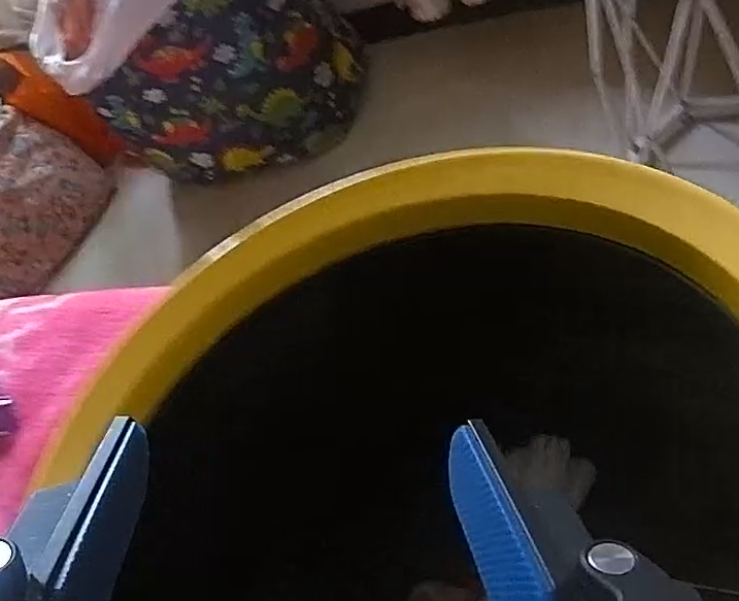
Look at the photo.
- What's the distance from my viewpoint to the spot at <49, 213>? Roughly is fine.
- ~4 feet
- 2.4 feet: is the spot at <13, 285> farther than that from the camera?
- yes
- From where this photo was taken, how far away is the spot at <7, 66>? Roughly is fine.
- ~4 feet
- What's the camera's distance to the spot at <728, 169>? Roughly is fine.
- ~3 feet
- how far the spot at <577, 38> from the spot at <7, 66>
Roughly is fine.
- ~4 feet
